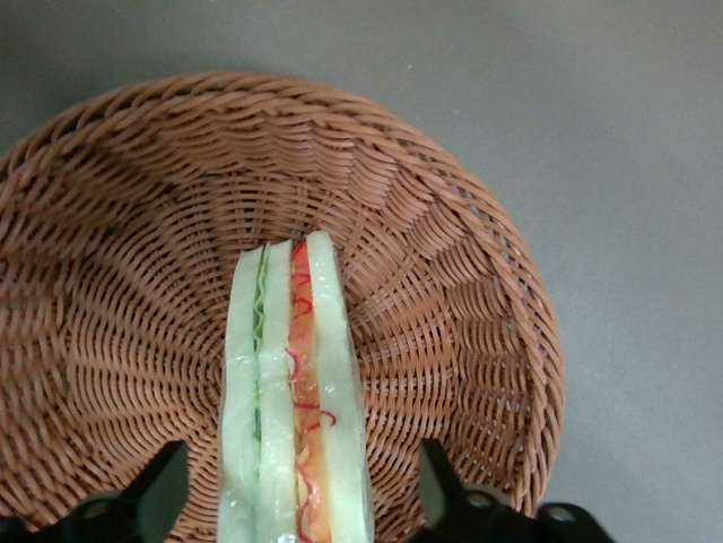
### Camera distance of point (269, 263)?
~19.9 centimeters

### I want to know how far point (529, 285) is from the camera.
~18.8 centimeters

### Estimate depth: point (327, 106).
~17.4 centimeters

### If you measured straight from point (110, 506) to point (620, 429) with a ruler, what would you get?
~27.0 centimeters

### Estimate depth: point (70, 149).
~17.7 centimeters

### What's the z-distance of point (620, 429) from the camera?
~26.2 centimeters

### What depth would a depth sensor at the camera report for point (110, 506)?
~10.0 centimeters

